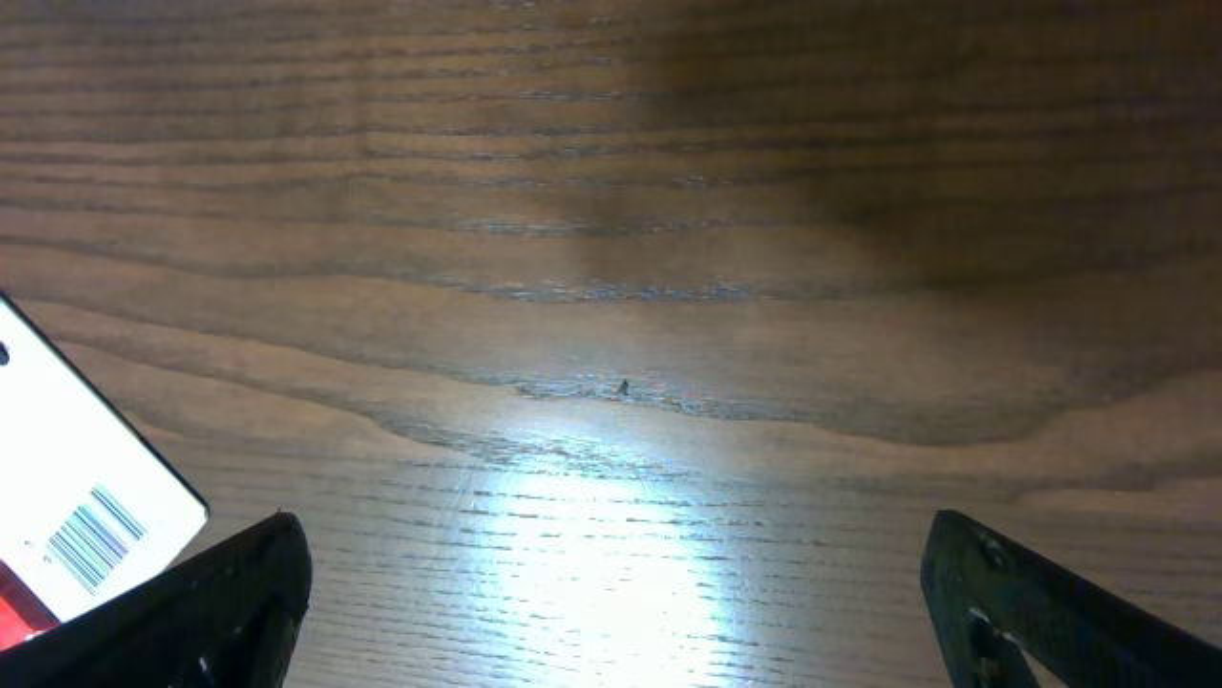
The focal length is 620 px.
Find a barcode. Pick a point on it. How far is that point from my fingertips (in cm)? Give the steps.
Where the fingertips would meet: pixel (603, 568), depth ≈ 9.5 cm
Barcode: pixel (90, 543), depth ≈ 20.1 cm
Forward = object depth - fingertip depth = 20.1 - 9.5 = 10.6 cm
Right of the fingertips ≈ -16.8 cm
Down from the fingertips ≈ 3.1 cm
Distance = √(forward² + right² + down²) = √(10.6² + (-16.8)² + 3.1²) = 20.1 cm
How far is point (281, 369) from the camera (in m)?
0.18
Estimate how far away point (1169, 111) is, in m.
0.13
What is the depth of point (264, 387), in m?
0.18
